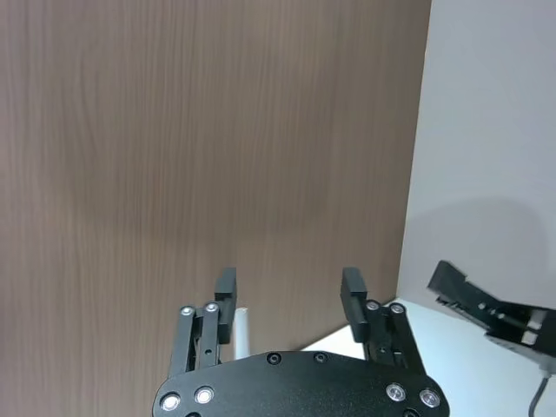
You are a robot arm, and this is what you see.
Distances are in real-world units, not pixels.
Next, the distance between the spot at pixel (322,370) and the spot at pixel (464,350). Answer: 58.5 cm
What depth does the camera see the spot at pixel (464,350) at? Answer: 57.0 cm
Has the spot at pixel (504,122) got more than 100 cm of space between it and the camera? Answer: no
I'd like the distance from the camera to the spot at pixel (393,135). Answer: 61.6 cm
